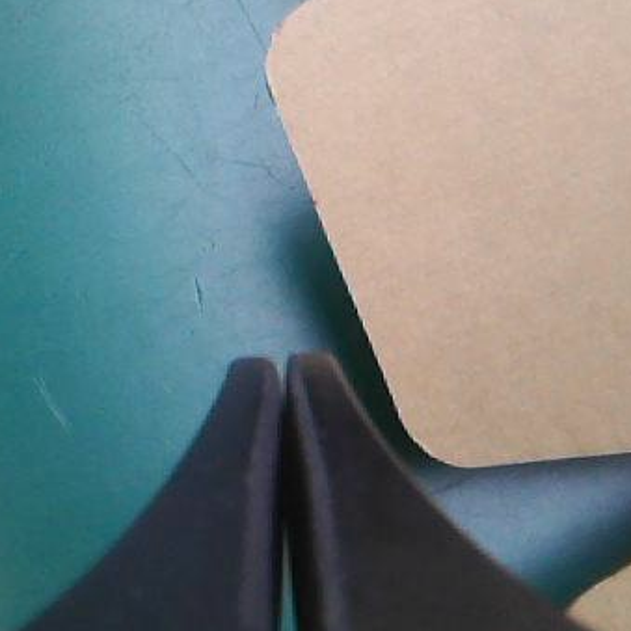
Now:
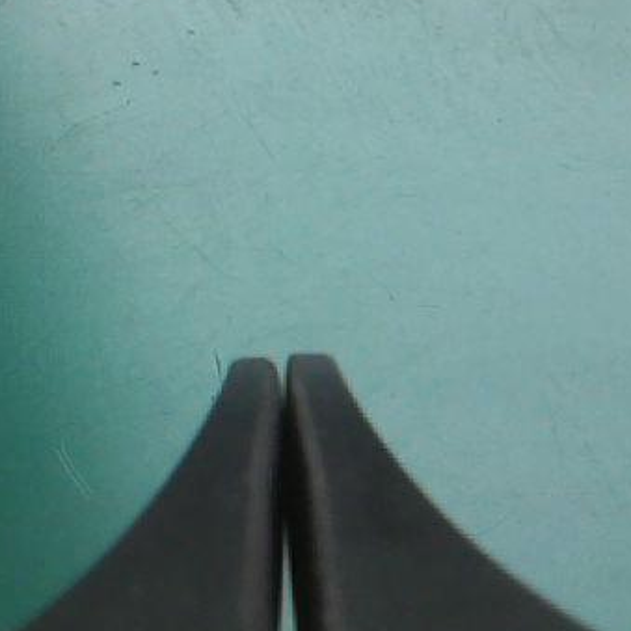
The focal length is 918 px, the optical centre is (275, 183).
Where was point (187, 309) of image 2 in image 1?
[168, 231]
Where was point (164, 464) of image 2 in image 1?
[144, 400]
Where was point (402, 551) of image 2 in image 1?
on the gripper
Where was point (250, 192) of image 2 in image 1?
[239, 92]
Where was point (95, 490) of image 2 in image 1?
[75, 424]
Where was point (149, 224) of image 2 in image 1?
[128, 126]
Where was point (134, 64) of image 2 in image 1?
out of view
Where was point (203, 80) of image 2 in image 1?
out of view
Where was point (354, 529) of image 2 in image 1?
on the gripper
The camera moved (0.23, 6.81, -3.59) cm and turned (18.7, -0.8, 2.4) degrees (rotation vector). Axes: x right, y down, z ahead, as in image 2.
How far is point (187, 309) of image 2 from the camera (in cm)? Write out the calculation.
In image 1: (168, 231)
Lens distortion: small
Corrected for the turn = (168, 231) rotated by (-18.7, 0.8, -2.4) degrees = (182, 552)
Disparity in y = 552 - 309 = 243 px
Pixels from centre = 552 - 183 = 369 px
Depth = (focal length * move down - pixels from centre * move ahead) / disparity = (918 * 6.81 - 369 * (-3.59)) / 243 = (6251.58 - (-1324.71)) / 243 = 7576.29 / 243 = 31.2 cm
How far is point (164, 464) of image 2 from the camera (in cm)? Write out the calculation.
In image 1: (144, 400)
Lens distortion: small
Corrected for the turn = (144, 400) rotated by (-18.7, 0.8, -2.4) degrees = (156, 762)
Disparity in y = 762 - 464 = 298 px
Pixels from centre = 762 - 183 = 579 px
Depth = (focal length * move down - pixels from centre * move ahead) / disparity = (918 * 6.81 - 579 * (-3.59)) / 298 = (6251.58 - (-2078.61)) / 298 = 8330.19 / 298 = 28.0 cm
